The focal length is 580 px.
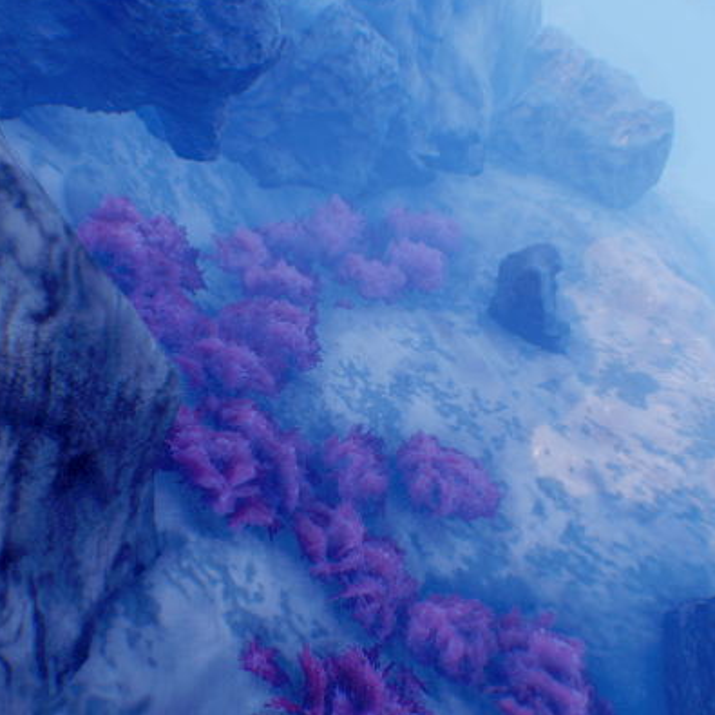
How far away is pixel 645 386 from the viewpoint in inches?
435

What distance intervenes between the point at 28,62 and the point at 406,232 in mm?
7435

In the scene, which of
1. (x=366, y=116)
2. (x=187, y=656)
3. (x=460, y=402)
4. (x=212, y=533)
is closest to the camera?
(x=187, y=656)

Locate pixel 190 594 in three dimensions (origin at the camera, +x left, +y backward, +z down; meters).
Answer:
(1.47, -5.05, 2.10)

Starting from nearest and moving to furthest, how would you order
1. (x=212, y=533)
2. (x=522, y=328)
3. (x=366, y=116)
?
(x=212, y=533), (x=522, y=328), (x=366, y=116)

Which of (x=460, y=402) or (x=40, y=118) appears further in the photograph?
(x=460, y=402)

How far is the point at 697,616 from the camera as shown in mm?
7078

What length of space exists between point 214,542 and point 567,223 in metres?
12.1

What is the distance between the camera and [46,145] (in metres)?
8.15

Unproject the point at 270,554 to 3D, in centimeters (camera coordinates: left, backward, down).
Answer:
(95, -630, 218)

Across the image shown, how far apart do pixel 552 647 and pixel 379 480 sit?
9.31 ft

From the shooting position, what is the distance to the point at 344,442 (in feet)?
28.1

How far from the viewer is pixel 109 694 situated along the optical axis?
383 cm

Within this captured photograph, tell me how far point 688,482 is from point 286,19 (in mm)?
10668

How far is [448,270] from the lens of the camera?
12766mm

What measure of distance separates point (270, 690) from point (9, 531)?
286 cm

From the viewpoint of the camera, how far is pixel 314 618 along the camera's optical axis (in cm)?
604

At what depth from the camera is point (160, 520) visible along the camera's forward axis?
17.7 ft

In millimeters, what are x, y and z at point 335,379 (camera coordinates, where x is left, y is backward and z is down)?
(341, -9297, 372)

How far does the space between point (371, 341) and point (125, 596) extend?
21.3 ft

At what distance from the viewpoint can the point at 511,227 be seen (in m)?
14.1

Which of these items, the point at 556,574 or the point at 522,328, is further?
the point at 522,328

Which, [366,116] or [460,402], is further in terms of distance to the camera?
[366,116]
